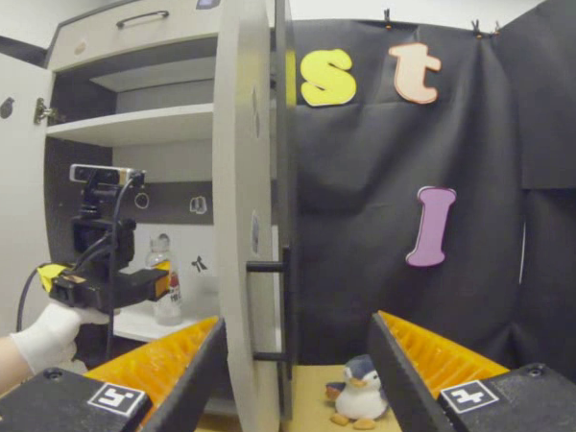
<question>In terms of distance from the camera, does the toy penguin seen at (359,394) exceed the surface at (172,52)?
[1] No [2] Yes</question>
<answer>2</answer>
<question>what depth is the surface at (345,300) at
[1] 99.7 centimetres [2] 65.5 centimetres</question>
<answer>1</answer>
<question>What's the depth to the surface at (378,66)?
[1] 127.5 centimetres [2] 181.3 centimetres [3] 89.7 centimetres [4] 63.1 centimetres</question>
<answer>3</answer>
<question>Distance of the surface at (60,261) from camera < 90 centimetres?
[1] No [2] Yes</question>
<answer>2</answer>
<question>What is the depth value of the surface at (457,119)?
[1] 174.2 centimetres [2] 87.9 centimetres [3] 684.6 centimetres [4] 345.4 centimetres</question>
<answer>2</answer>
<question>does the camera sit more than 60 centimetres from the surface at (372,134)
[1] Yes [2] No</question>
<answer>1</answer>
